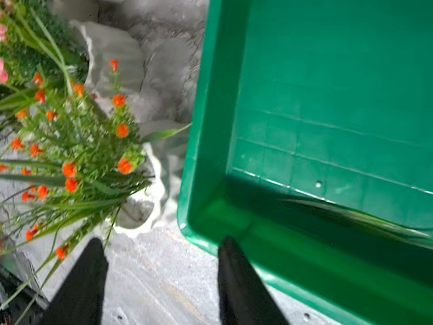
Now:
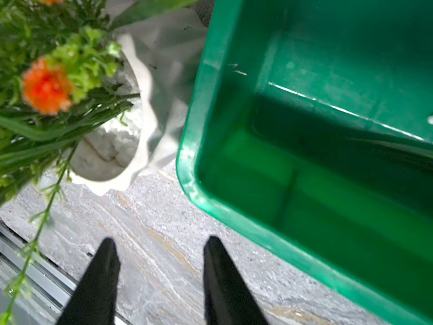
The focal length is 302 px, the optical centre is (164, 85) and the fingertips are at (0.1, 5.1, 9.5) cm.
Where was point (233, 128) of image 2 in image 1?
[213, 196]
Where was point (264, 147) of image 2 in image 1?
[233, 209]
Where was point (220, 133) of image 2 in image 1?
[204, 197]
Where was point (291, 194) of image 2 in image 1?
[249, 236]
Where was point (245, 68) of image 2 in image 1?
[217, 159]
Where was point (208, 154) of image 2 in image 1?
[196, 208]
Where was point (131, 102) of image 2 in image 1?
[150, 180]
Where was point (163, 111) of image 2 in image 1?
[168, 184]
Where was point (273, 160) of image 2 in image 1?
[238, 216]
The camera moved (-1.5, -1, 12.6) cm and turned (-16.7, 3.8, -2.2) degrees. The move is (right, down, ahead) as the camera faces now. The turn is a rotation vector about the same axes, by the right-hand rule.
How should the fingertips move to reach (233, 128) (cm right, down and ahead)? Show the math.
Match in image 1: (213, 196)
Lens distortion: small
With the camera's turn undone = (213, 196) rotated by (16.7, -3.8, 2.2) degrees = (188, 104)
Disparity in x = 188 - 233 = -45 px
Pixels from centre = 188 - 164 = 24 px
Depth = (focal length · move right - pixels from centre · move ahead) / disparity = (302 · (-1.5) - 24 · 12.6) / (-45) = (-453 - 302.4) / (-45) = -755.4 / (-45) = 16.8 cm
Right of the camera ≈ 3.9 cm
Down from the camera ≈ 2.2 cm
From the fingertips = (right, down, depth) - fingertips = (3.9, 2.2, 16.8) - (0.1, 5.1, 9.5) = (3.8, -2.9, 7.3) cm
Between the fingers? no
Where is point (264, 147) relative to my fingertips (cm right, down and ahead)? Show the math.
Match in image 1: (233, 209)
Lens distortion: small
With the camera's turn undone = (233, 209) rotated by (16.7, -3.8, 2.2) degrees = (205, 116)
Disparity in x = 205 - 264 = -59 px
Pixels from centre = 205 - 164 = 41 px
Depth = (focal length · move right - pixels from centre · move ahead) / disparity = (302 · (-1.5) - 41 · 12.6) / (-59) = (-453 - 516.6) / (-59) = -969.6 / (-59) = 16.4 cm
Right of the camera ≈ 5.5 cm
Down from the camera ≈ 3.2 cm
From the fingertips = (right, down, depth) - fingertips = (5.5, 3.2, 16.4) - (0.1, 5.1, 9.5) = (5.4, -1.9, 6.9) cm
Between the fingers? no
